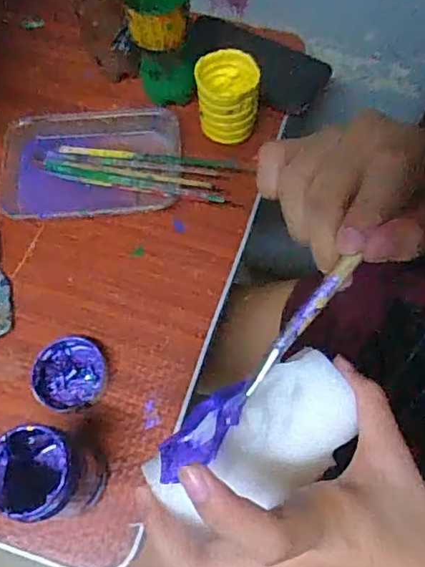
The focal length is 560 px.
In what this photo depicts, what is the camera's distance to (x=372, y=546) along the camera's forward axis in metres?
0.233

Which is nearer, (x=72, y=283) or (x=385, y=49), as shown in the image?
(x=72, y=283)

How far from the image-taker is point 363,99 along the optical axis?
0.627 meters

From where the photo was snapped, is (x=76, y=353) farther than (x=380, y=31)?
No

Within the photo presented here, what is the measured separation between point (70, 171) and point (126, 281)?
0.405 ft

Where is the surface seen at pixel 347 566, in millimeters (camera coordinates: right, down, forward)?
(55, 114, 232)

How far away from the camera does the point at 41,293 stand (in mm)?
500

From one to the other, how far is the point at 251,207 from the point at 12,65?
0.312 m

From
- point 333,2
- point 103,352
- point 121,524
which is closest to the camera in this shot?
point 121,524

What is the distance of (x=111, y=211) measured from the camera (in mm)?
496

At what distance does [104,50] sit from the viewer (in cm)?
52.7

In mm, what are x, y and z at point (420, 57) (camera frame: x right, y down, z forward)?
(220, -240, 571)

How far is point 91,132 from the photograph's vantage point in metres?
0.533

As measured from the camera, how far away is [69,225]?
1.695ft

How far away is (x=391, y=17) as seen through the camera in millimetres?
545

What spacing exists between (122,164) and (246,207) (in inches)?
4.79

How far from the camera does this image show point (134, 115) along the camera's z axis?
0.525 metres

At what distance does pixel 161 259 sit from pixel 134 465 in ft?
0.566

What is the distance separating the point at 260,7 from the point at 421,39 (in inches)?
6.74

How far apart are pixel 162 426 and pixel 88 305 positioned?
12.3 cm

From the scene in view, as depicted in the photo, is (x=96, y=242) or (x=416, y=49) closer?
(x=96, y=242)

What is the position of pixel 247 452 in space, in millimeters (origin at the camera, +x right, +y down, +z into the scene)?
(16, 76, 260)

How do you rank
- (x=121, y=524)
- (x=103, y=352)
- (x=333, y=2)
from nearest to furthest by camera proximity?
(x=121, y=524) < (x=103, y=352) < (x=333, y=2)
